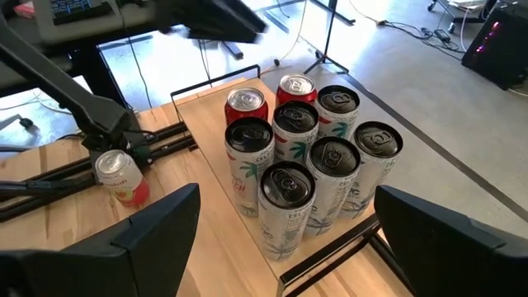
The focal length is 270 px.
To swap the places of the red can at (246,104) and the silver can at (378,140), which way in the image must the red can at (246,104) move, left or right? Answer: right
Seen from the camera, in which direction would pushing the red can at (246,104) sideways never bring it nearer to the silver can at (378,140): left or right? Answer: left
